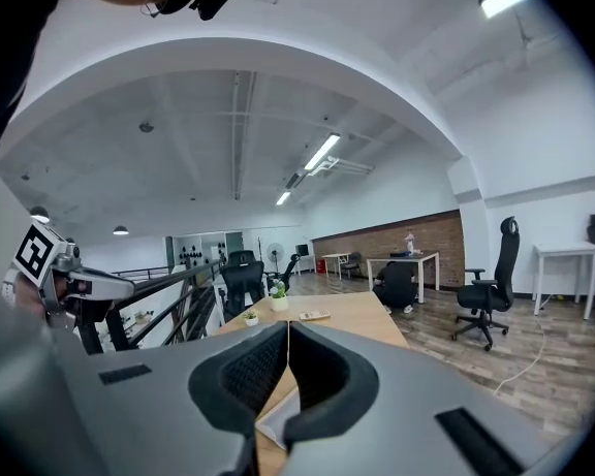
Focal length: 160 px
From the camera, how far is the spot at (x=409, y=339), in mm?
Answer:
1279 millimetres
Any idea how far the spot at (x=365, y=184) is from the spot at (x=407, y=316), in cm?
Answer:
306.6 centimetres
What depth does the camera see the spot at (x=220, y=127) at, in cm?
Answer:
236.8 centimetres
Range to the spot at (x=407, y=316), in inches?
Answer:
68.1 inches
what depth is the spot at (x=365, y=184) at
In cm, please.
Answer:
363.7 centimetres
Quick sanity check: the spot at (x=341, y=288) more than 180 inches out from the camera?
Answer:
No
